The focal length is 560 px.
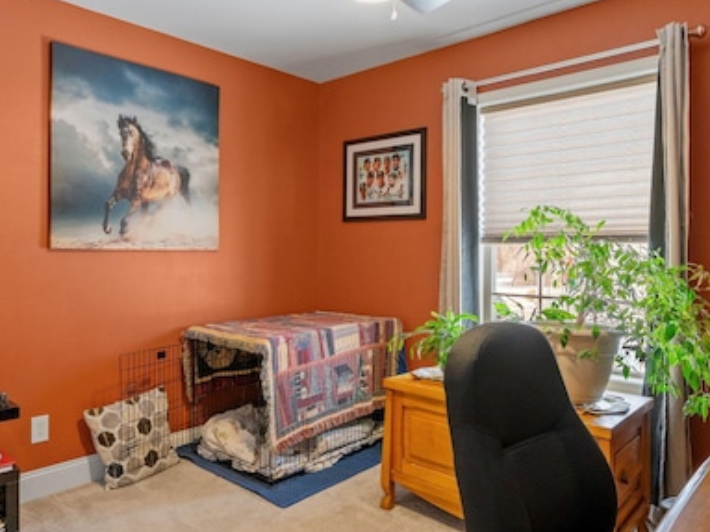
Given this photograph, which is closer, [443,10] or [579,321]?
[579,321]

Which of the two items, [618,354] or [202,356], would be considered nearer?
[618,354]

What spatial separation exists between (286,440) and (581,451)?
1856 mm

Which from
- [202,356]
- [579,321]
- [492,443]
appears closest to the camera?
[492,443]

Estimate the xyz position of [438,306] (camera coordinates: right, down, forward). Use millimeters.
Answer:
(493, 251, 3531)

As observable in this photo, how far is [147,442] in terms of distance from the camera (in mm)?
2974

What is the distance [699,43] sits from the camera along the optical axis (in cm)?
269

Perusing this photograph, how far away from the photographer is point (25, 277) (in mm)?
2611

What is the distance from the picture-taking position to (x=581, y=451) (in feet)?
4.34

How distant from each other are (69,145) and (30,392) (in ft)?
4.09

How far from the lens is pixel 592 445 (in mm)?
1372

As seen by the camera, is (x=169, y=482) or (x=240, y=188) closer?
(x=169, y=482)

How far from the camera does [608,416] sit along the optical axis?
2.31 m

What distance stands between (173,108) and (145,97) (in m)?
0.19

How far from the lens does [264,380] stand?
2.87 metres

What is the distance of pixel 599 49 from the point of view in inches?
117

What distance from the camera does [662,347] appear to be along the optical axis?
2.21 meters

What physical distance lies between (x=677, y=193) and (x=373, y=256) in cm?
183

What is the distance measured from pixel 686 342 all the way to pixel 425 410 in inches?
41.8

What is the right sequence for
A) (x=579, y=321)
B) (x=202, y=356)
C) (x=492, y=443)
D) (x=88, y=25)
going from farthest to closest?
1. (x=202, y=356)
2. (x=88, y=25)
3. (x=579, y=321)
4. (x=492, y=443)

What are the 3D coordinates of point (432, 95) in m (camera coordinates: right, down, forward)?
(0.47, -1.06, 3.58)

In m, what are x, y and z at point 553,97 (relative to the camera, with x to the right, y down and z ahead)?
(1.03, -0.89, 3.11)

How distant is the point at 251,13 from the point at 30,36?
3.65 feet
